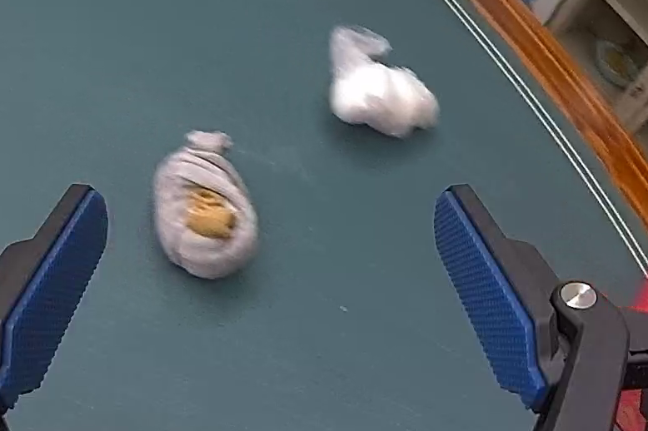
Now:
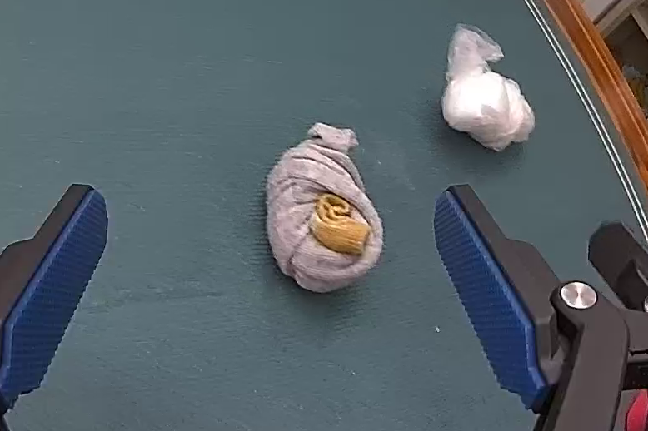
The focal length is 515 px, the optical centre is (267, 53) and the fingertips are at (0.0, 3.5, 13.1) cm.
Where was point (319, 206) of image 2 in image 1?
[193, 200]
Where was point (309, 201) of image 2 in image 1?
[184, 197]
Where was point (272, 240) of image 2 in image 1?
[159, 235]
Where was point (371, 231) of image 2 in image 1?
[240, 217]
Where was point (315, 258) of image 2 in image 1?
[194, 245]
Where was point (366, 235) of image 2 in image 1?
[235, 220]
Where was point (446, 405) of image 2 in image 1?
[353, 379]
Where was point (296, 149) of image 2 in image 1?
[173, 154]
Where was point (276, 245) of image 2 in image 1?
[162, 239]
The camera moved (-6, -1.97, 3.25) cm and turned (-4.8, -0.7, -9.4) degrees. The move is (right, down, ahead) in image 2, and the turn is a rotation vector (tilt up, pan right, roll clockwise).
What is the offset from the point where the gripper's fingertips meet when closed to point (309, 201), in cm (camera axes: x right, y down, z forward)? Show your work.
Match in image 1: (184, 197)
Lens distortion: small
Corrected for the turn = (184, 197) rotated by (4.8, 0.7, 9.4) degrees = (173, 137)
Disparity in x = 173 − 309 = -136 px
Pixels from centre = 173 − 267 = -94 px
Depth = (focal length × move right − pixels from centre × move ahead) ÷ disparity = (515 × (-6) − (-94) × 3.25) ÷ (-136) = (-3090 − (-305.5)) ÷ (-136) = -2784.5 ÷ (-136) = 20.5 cm
Right of the camera ≈ 1.7 cm
Down from the camera ≈ 6.1 cm
Offset = (right, down, depth) − fingertips = (1.7, 6.1, 20.5) − (0.0, 3.5, 13.1) = (1.7, 2.6, 7.4) cm
Would the fingertips close on that exact spot? no
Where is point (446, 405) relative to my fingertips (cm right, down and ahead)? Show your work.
Match in image 1: (353, 379)
Lens distortion: too large to triangulate
Depth ≈ 18.5 cm
Right of the camera ≈ 8.2 cm
Down from the camera ≈ 16.2 cm
Offset = (right, down, depth) − fingertips = (8.2, 16.2, 18.5) − (0.0, 3.5, 13.1) = (8.2, 12.7, 5.4) cm
Would the fingertips close on that exact spot? no
